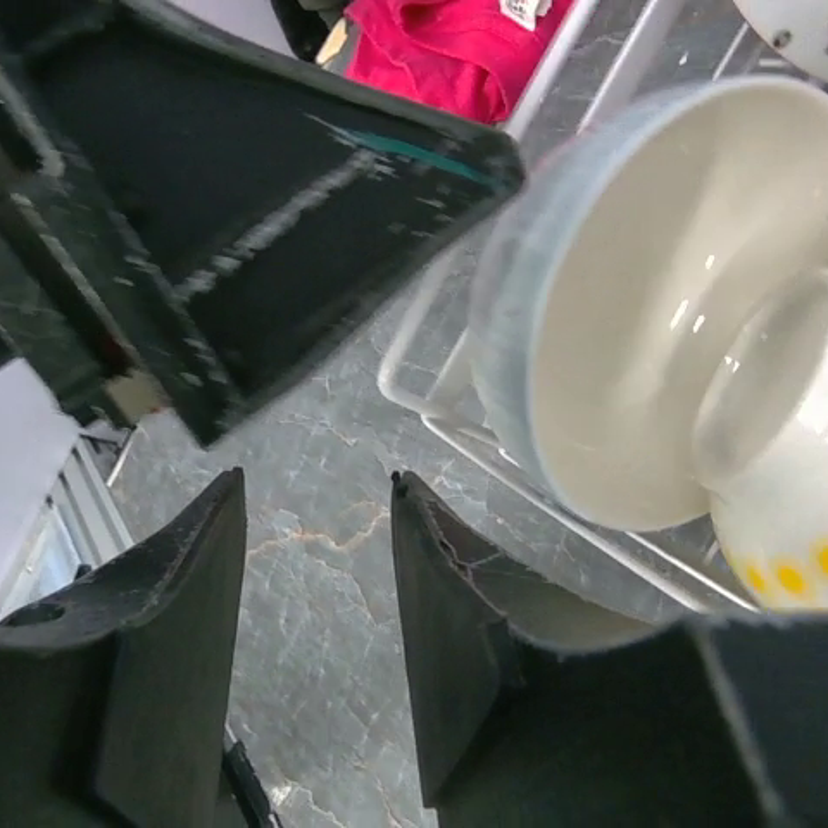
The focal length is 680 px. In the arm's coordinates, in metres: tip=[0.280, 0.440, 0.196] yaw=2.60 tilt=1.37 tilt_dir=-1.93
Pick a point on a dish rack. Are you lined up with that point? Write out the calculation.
Dish rack: pixel (677, 561)
Going straight down, the gripper lands at: (317, 492)
Error right in the image ≈ 0.022 m
Error up in the image ≈ 0.008 m (measured parallel to the ground, though from here the point appears below the landing spot)
Image right, in the arm's axes = (cos(yaw), sin(yaw)) = (cos(2.60), sin(2.60)) = (-0.857, 0.516)
Image up, in the arm's axes = (-sin(yaw), cos(yaw)) = (-0.516, -0.857)
Move = error right × image right + error up × image up = 0.022 × (-0.857, 0.516) + 0.008 × (-0.516, -0.857) = (-0.023, 0.004) m
New position = tip + move = (0.280, 0.440) + (-0.023, 0.004) = (0.257, 0.444) m
Length of the move = √((-0.023)² + 0.004²) = 0.023 m
Lined up (within 0.02 m)? 0.023 ≥ 0.02, so no
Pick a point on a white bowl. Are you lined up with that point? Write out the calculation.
White bowl: pixel (649, 233)
Going straight down, the gripper lands at: (317, 492)
Error right in the image ≈ 0.069 m
Error up in the image ≈ 0.058 m
Image right, in the arm's axes = (cos(yaw), sin(yaw)) = (cos(2.60), sin(2.60)) = (-0.857, 0.516)
Image up, in the arm's axes = (-sin(yaw), cos(yaw)) = (-0.516, -0.857)
Move = error right × image right + error up × image up = 0.069 × (-0.857, 0.516) + 0.058 × (-0.516, -0.857) = (-0.089, -0.014) m
New position = tip + move = (0.280, 0.440) + (-0.089, -0.014) = (0.191, 0.426) m
Length of the move = √((-0.089)² + (-0.014)²) = 0.090 m
Lined up (within 0.02 m)? 0.090 ≥ 0.02, so no
